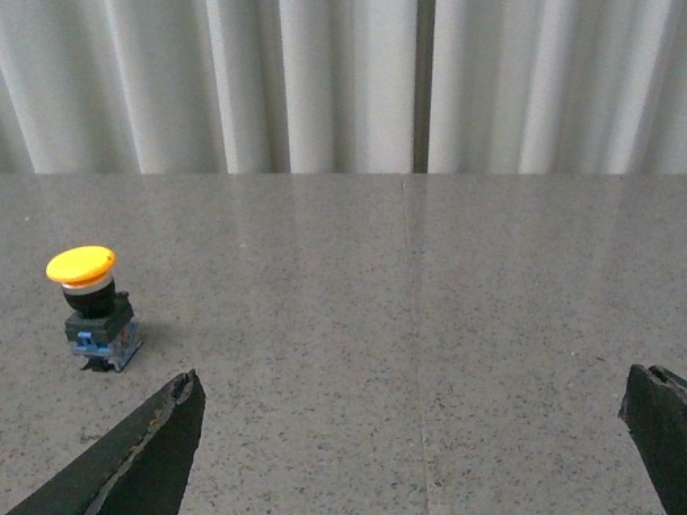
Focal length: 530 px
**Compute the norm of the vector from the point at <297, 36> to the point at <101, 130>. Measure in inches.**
~11.8 in

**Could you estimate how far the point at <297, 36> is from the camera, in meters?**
The point at <297, 36> sits about 0.594 m away.

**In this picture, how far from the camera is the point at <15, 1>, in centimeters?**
Looks like 59.4 cm.

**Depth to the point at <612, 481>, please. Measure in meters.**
Approximately 0.264 m.

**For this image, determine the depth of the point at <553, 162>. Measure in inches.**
The camera is 26.0 in from the point at <553, 162>.

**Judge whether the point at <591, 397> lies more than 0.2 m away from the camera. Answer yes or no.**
yes

